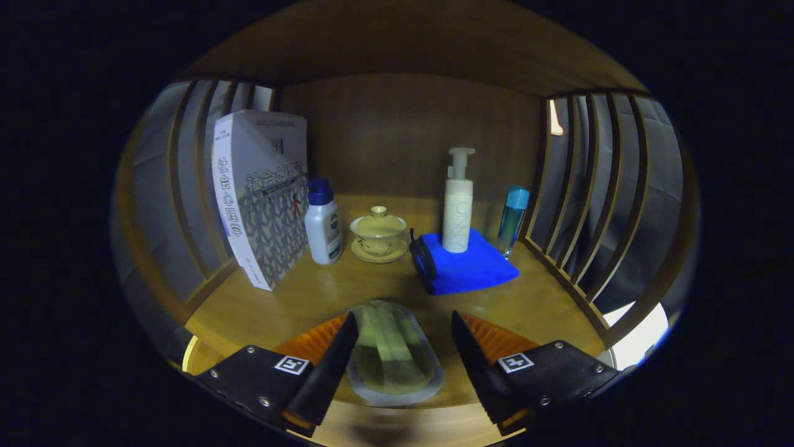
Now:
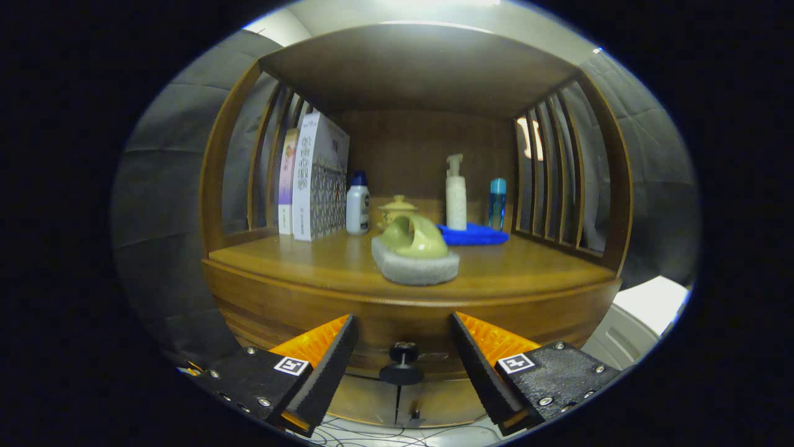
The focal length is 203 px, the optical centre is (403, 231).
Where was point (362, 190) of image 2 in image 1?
[325, 210]
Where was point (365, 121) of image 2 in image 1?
[331, 93]
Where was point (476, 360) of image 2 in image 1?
on the gripper
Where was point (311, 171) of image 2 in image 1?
[240, 209]
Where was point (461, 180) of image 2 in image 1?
[468, 185]
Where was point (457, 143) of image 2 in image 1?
[464, 120]
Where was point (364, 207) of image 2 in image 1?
[330, 232]
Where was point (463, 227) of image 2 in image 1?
[463, 249]
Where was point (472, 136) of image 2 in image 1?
[485, 112]
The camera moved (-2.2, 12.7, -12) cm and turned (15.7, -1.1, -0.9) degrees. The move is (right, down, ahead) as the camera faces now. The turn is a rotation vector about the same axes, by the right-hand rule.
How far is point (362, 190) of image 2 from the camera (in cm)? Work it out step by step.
In image 1: (325, 210)
Lens distortion: too large to triangulate
Depth by eye ≈ 36.8 cm
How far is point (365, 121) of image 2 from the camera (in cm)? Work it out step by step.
In image 1: (331, 93)
Lens distortion: too large to triangulate
Depth by eye ≈ 46.8 cm
